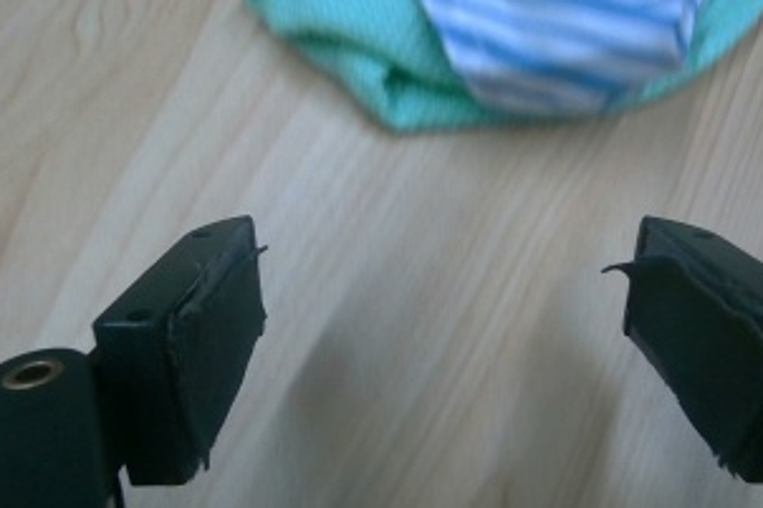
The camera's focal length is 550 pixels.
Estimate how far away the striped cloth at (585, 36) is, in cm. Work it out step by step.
True size ~ 5.3 cm
Edges: (440, 36), (690, 36)
Apparent size = 690 - 440 = 250 px
Distance from the camera = focal length * true size / apparent size = 550 * 5.3 / 250 = 11.7 cm
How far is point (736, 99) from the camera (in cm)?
13.9
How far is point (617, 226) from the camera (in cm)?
12.7
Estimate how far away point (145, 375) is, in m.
0.069
